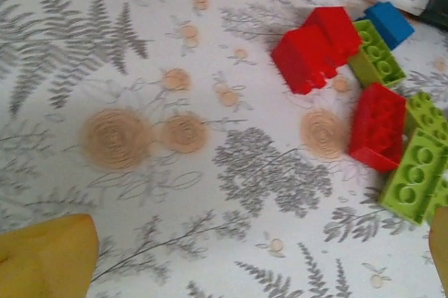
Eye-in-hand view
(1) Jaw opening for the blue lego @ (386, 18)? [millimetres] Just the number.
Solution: 41
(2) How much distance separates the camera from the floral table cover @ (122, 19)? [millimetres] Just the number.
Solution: 255
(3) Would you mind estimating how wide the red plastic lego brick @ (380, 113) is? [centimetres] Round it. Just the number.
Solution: 4
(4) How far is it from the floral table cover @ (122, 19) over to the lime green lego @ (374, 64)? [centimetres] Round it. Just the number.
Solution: 21
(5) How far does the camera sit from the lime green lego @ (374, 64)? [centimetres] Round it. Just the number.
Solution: 31
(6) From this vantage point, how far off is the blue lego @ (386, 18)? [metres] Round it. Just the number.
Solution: 0.32
